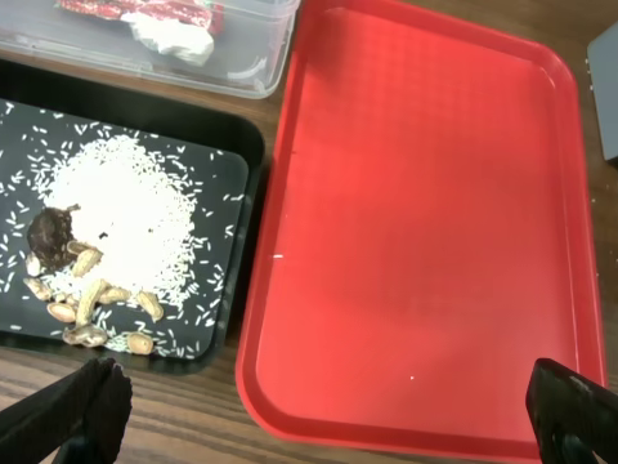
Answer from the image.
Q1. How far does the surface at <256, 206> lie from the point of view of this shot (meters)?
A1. 0.335 meters

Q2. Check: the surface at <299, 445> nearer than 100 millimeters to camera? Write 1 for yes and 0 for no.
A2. 0

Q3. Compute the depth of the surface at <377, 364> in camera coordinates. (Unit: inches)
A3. 12.4 inches

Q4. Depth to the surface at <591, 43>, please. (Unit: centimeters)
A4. 47.0 centimeters

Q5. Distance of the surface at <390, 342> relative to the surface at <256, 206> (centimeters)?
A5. 14.9 centimeters

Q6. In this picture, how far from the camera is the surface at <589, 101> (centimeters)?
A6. 44.8 centimeters

